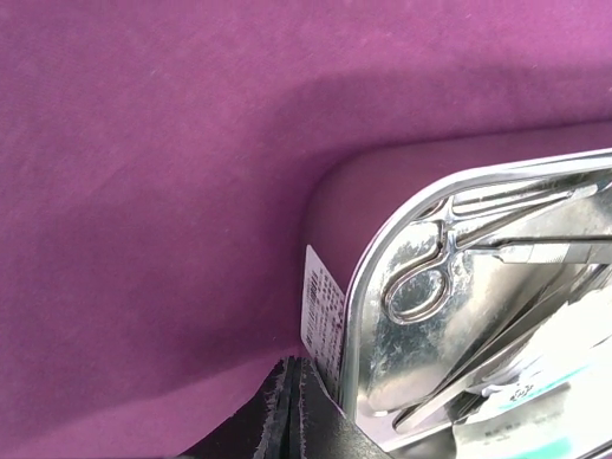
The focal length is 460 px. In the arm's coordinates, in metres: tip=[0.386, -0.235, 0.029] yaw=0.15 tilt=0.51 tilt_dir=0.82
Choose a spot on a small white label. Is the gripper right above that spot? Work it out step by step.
Small white label: at (323, 308)
Spot straight below the gripper: (285, 342)
Offset right in the image: about 0.002 m
Offset up in the image: about 0.029 m
Image right, in the arm's axes = (cos(yaw), sin(yaw)) = (cos(0.15), sin(0.15)) = (0.989, 0.149)
Image up, in the arm's axes = (-sin(yaw), cos(yaw)) = (-0.149, 0.989)
Move = offset right * image right + offset up * image up = 0.002 * (0.989, 0.149) + 0.029 * (-0.149, 0.989) = (-0.002, 0.029) m
Target = tip + move = (0.386, -0.235) + (-0.002, 0.029) = (0.384, -0.206) m
Distance to move = sqrt((-0.002)^2 + 0.029^2) = 0.029 m
Lined up (within 0.02 m)? 0.029 >= 0.02, so no
